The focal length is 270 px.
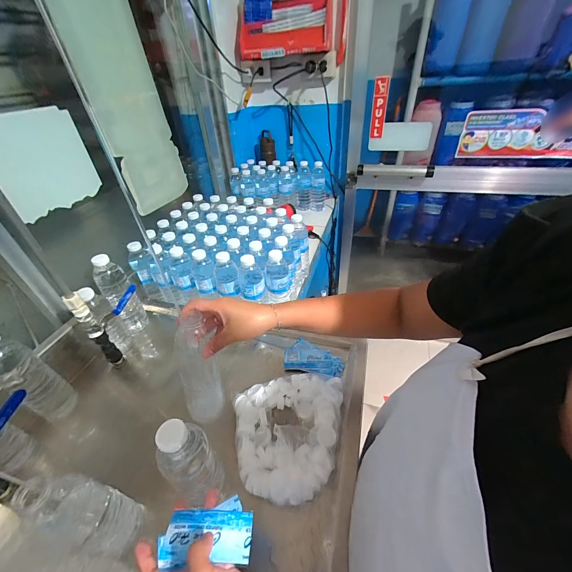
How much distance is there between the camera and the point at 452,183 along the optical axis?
1107 millimetres

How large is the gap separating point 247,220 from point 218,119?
58.6 cm

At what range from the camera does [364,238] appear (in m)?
2.436

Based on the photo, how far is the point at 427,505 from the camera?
20.0cm

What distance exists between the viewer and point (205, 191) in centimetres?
122.8

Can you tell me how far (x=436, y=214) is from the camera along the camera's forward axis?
2.071 m

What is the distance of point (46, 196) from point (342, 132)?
3.549ft

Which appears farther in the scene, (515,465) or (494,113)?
(494,113)

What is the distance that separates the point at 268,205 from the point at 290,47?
574mm

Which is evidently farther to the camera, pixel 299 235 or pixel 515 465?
pixel 299 235

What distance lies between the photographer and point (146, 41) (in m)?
0.996

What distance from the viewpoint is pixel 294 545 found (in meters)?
0.365

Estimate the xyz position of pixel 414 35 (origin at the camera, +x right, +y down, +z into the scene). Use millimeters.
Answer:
(863, -1680, 1808)

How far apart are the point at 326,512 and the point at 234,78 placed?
4.258ft

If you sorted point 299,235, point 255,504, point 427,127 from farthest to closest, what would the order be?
1. point 427,127
2. point 299,235
3. point 255,504

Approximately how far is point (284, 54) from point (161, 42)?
44.8cm

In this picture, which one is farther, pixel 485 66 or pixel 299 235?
pixel 485 66

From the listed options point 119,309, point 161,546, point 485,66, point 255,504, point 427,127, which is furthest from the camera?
point 485,66

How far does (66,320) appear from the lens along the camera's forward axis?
22.89 inches

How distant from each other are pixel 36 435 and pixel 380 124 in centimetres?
134.9

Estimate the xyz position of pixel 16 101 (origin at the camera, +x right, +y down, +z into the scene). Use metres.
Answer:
(-0.634, -0.435, 0.634)

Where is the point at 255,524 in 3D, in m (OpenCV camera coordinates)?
(-0.043, 0.340, 0.383)

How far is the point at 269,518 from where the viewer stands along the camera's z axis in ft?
1.274
